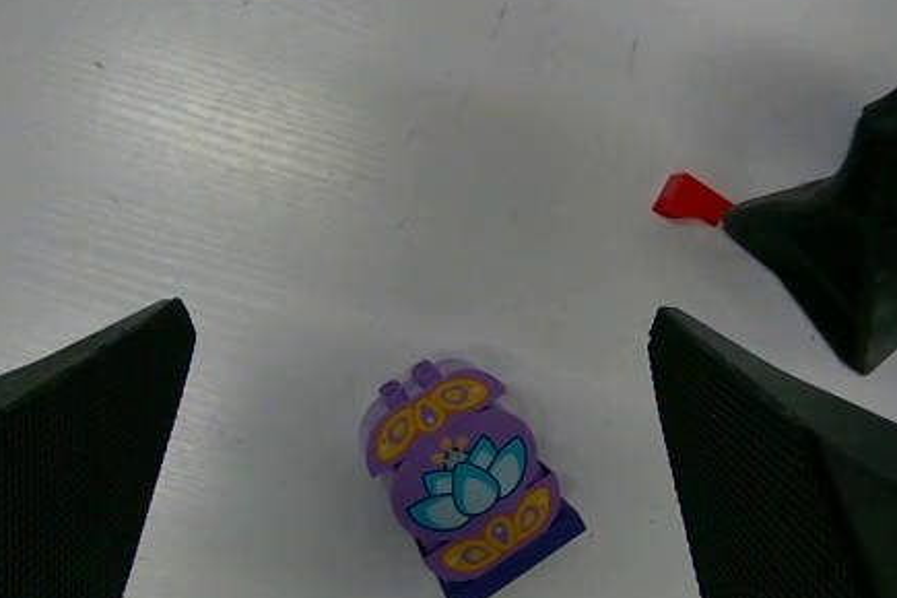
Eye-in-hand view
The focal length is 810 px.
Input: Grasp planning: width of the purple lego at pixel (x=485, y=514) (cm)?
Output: about 6.2cm
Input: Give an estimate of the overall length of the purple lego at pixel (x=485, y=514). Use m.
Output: about 0.090m
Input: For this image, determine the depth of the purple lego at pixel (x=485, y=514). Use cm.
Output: about 32.2cm
